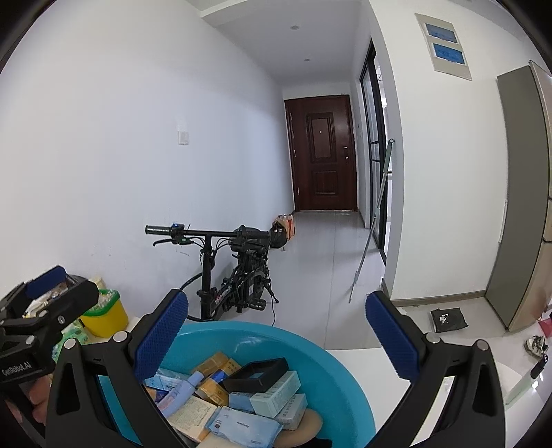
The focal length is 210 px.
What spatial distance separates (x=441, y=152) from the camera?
92.8cm

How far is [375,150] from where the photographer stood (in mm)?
2266

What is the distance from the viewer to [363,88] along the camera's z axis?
2.252 m

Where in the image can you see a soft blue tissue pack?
(243, 427)

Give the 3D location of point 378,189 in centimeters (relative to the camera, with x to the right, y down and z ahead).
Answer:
(127.1, -49.6, 234.8)

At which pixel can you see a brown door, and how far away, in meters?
[323,154], 3.656 meters

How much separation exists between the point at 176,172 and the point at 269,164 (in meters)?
1.765

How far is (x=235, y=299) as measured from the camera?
4.059 feet

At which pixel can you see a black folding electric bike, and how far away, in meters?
(238, 272), 1.213 meters

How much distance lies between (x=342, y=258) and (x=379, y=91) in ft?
6.125

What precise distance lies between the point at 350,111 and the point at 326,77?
764 millimetres

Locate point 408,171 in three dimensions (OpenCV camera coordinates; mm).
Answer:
(798, -350, 1044)

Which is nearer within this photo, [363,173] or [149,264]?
[149,264]

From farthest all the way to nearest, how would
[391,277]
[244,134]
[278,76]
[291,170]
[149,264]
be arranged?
[291,170], [278,76], [244,134], [391,277], [149,264]

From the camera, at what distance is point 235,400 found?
204 mm

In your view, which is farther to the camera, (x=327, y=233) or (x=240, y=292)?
(x=327, y=233)

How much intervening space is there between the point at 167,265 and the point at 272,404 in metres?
1.016

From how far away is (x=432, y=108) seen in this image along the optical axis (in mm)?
850

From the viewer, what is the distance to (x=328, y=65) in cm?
237.8

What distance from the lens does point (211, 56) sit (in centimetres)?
121.7
